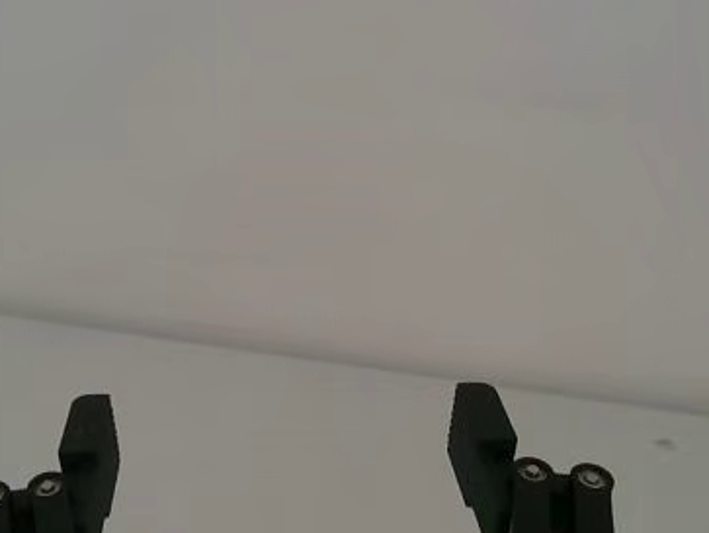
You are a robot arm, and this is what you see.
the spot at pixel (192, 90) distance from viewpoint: 38.9 centimeters
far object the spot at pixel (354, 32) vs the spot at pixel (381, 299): The spot at pixel (381, 299)
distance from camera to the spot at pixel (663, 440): 40.6 centimeters
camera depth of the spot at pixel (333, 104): 38.4 centimeters
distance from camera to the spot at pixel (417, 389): 42.1 centimeters
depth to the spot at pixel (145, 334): 46.1 centimeters
